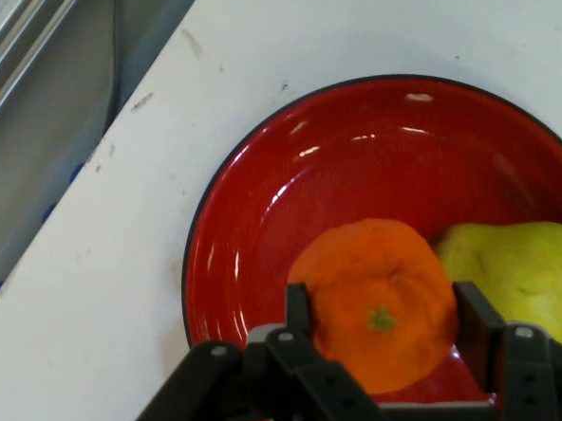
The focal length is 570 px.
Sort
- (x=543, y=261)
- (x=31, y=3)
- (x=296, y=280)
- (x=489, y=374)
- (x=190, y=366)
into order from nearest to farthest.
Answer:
(x=190, y=366) → (x=489, y=374) → (x=296, y=280) → (x=543, y=261) → (x=31, y=3)

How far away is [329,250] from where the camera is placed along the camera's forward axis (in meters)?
0.19

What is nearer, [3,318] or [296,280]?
[296,280]

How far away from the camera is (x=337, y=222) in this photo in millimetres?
368

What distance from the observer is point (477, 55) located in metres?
0.38

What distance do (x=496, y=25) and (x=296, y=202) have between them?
176 millimetres

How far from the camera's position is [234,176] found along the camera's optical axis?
14.16 inches

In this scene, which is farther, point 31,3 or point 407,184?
point 31,3

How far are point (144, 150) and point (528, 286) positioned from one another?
259 millimetres

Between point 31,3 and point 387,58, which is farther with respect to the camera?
point 31,3

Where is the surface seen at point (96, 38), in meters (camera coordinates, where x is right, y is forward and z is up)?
(-0.203, 0.634, 0.190)

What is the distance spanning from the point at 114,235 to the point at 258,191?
0.347 ft

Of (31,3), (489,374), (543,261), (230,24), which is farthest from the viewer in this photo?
(31,3)

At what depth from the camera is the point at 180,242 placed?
15.16 inches

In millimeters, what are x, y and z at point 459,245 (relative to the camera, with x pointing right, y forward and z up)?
(98, 317, -19)

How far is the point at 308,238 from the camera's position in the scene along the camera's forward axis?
369mm

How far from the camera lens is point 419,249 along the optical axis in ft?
0.60

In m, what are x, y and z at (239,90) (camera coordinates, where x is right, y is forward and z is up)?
(-0.029, 0.400, 0.084)

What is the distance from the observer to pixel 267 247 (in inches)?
14.62

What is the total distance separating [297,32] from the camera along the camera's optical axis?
1.320ft

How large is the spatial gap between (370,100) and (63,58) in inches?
14.77

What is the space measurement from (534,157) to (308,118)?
0.14 meters

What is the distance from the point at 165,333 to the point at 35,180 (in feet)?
1.07
